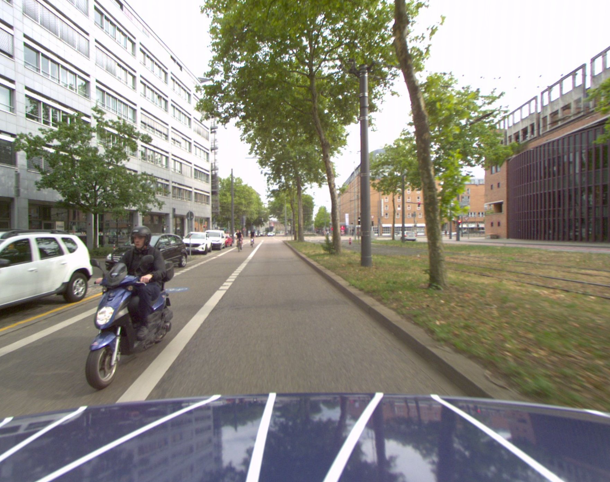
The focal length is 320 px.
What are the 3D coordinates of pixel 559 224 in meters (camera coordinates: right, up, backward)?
(28.17, 1.91, -38.60)

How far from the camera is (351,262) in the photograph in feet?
45.8

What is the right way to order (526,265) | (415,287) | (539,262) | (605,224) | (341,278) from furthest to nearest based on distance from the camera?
(605,224)
(539,262)
(526,265)
(341,278)
(415,287)

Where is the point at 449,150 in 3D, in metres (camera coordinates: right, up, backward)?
(12.99, 8.29, -30.40)

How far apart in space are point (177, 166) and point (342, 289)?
34.9 metres

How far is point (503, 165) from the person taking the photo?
55719 millimetres

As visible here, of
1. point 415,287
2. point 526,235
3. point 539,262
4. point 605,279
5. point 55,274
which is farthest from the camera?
point 526,235

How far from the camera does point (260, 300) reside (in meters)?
7.68

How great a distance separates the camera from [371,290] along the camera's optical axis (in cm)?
750

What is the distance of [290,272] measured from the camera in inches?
503

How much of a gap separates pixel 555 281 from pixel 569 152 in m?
35.6

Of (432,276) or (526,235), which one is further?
(526,235)

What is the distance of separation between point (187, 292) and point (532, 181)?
154ft

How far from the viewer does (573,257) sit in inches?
636

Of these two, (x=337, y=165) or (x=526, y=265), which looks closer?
(x=526, y=265)

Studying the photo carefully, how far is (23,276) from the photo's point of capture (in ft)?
17.6

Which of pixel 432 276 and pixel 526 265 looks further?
pixel 526 265

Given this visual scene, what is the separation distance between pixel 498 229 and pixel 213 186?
48.7m

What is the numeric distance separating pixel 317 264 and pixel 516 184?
145ft

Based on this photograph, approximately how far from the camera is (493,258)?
57.8 ft

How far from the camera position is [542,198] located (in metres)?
40.9

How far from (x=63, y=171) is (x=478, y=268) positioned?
21.6 m

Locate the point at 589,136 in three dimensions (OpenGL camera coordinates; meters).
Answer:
(28.63, 10.72, -35.33)
